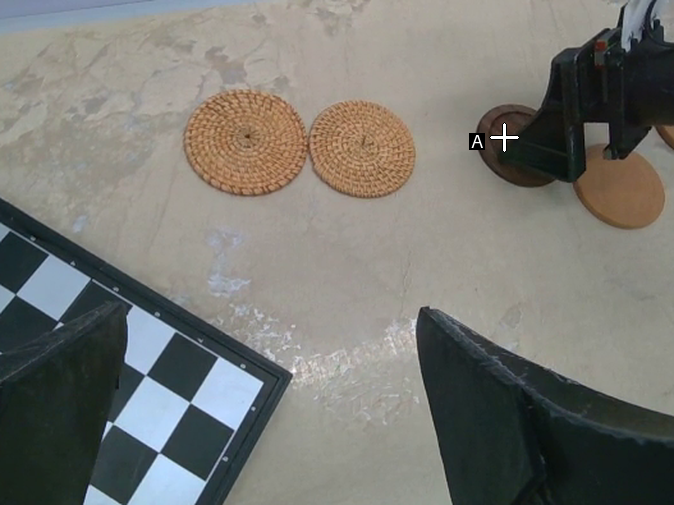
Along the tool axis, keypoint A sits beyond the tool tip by 30.2 centimetres.
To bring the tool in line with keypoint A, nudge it right.
